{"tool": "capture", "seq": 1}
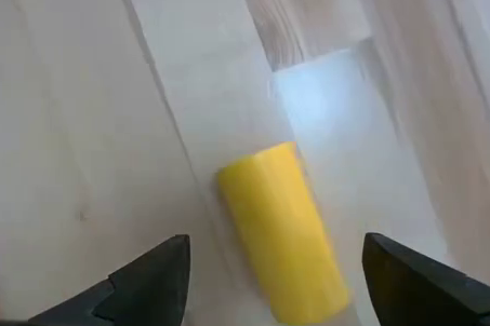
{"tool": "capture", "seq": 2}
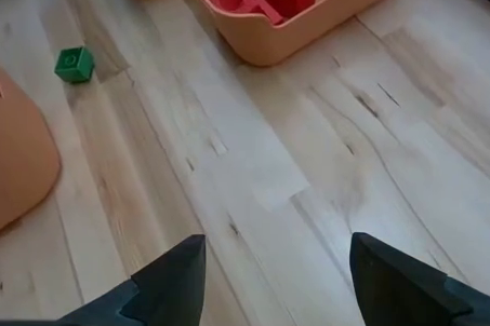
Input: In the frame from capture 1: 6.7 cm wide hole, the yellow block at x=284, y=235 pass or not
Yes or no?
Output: Yes.
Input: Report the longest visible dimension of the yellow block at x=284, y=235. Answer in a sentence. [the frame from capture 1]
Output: My estimate is 6.4 cm.
